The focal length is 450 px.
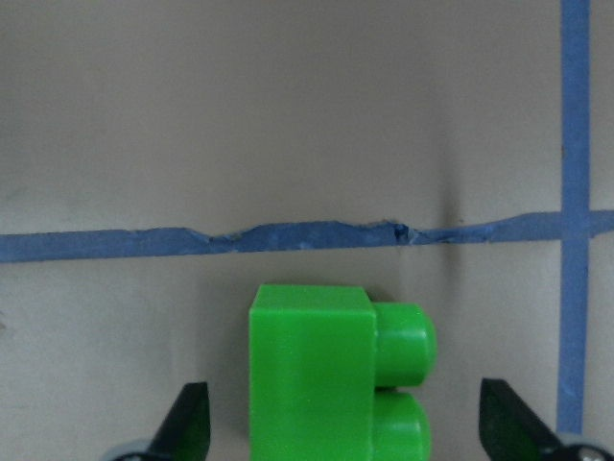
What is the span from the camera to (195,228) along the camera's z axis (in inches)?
6.36

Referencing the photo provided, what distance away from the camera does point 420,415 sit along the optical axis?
5.79 inches

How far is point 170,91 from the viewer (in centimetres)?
15.6

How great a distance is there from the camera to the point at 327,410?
5.28 inches

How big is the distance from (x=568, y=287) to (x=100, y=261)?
172 millimetres

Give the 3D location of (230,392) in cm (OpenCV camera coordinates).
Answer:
(-3.0, 6.1, 16.9)

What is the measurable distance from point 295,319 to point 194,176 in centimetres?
6.5

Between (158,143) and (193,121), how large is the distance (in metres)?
0.015

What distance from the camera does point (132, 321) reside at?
166 millimetres

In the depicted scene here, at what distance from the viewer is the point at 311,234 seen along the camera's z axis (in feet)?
0.531

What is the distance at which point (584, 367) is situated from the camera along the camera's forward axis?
16.8 centimetres

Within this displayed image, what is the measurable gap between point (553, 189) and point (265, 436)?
0.424ft

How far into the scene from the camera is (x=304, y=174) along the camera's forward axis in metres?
0.159

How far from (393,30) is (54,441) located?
0.650ft

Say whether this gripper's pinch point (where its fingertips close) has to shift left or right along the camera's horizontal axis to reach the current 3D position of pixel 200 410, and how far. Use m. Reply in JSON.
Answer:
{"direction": "left", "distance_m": 0.045}

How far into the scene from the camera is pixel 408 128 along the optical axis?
0.517 feet

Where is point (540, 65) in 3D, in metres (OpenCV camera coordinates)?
(0.081, -0.057, 0.155)

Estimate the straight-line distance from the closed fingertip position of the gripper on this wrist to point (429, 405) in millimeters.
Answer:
36

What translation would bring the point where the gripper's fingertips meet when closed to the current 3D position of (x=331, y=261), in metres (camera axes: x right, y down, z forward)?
(-0.004, -0.046, 0.003)

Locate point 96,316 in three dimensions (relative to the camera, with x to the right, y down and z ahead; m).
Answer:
(-0.079, 0.032, 0.165)

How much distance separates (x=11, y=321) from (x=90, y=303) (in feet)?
0.102

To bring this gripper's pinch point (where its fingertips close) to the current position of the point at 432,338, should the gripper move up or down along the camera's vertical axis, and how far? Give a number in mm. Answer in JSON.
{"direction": "up", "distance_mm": 23}
